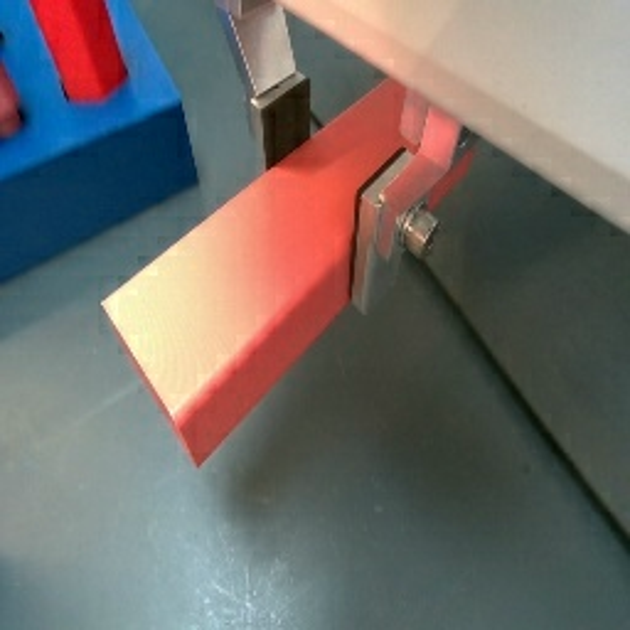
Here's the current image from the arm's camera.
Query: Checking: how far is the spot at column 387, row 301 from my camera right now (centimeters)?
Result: That's 23.0 centimeters.
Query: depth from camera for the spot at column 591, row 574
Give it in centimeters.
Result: It's 16.7 centimeters away.
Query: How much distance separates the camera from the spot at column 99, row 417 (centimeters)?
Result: That's 19.8 centimeters.
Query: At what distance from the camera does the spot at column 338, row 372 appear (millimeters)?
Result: It's roughly 209 millimeters from the lens.
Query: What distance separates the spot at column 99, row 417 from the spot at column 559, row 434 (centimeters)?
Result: Around 23.0 centimeters.
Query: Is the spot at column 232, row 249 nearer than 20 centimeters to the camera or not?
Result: Yes.
